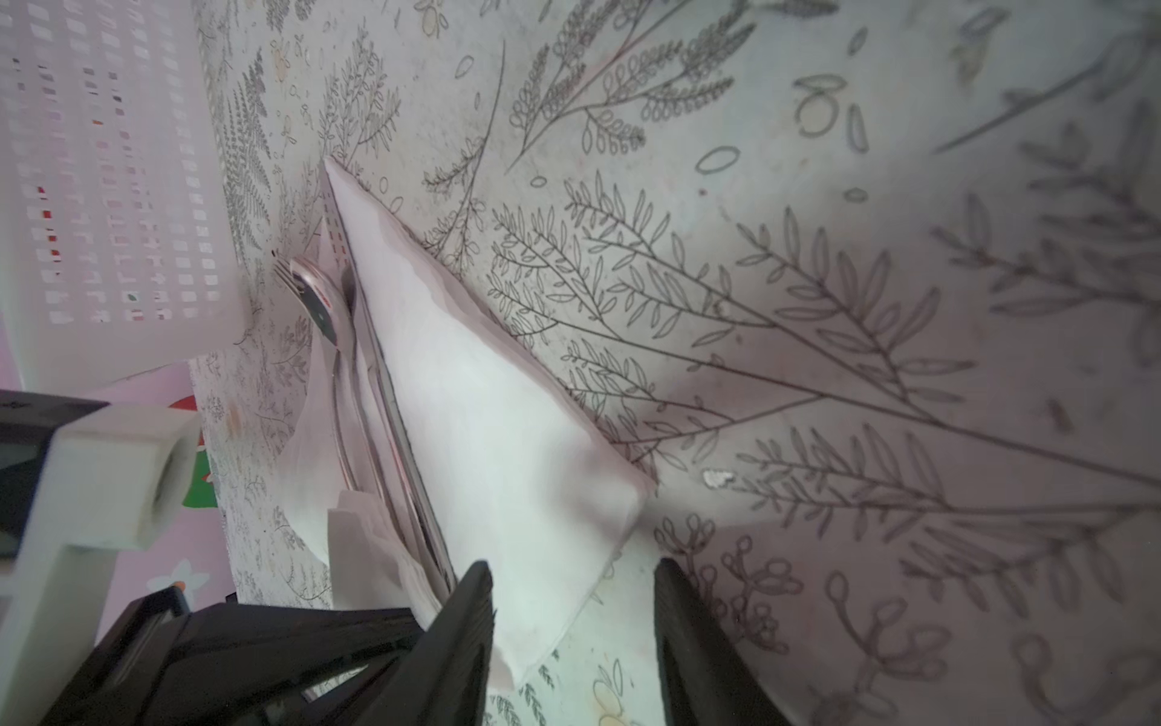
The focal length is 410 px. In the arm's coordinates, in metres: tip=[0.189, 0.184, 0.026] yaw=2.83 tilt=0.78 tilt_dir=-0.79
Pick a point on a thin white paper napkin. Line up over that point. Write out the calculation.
Thin white paper napkin: at (538, 497)
Where the gripper would land: (606, 556)
Gap right in the picture ≈ -0.023 m
Gap up in the picture ≈ 0.008 m
Picture right, in the arm's axes = (cos(yaw), sin(yaw)) = (cos(2.83), sin(2.83)) = (-0.952, 0.307)
Picture up, in the arm's axes = (-sin(yaw), cos(yaw)) = (-0.307, -0.952)
Move = gap right × picture right + gap up × picture up = -0.023 × (-0.952, 0.307) + 0.008 × (-0.307, -0.952) = (0.019, -0.015) m
Target = tip + move = (0.189, 0.184) + (0.019, -0.015) = (0.208, 0.169) m
Length of the move = √(0.019² + (-0.015)²) = 0.024 m
Lined up to begin with (within 0.02 m)? 0.024 ≥ 0.02, so no
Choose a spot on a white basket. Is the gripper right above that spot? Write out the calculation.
White basket: at (118, 265)
Where the gripper would land: (606, 556)
Gap right in the picture ≈ -0.305 m
Gap up in the picture ≈ 0.078 m
Picture right, in the arm's axes = (cos(yaw), sin(yaw)) = (cos(2.83), sin(2.83)) = (-0.952, 0.307)
Picture up, in the arm's axes = (-sin(yaw), cos(yaw)) = (-0.307, -0.952)
Move = gap right × picture right + gap up × picture up = -0.305 × (-0.952, 0.307) + 0.078 × (-0.307, -0.952) = (0.266, -0.168) m
Target = tip + move = (0.189, 0.184) + (0.266, -0.168) = (0.455, 0.016) m
Length of the move = √(0.266² + (-0.168)²) = 0.315 m
Lined up (within 0.02 m)? 0.315 ≥ 0.02, so no
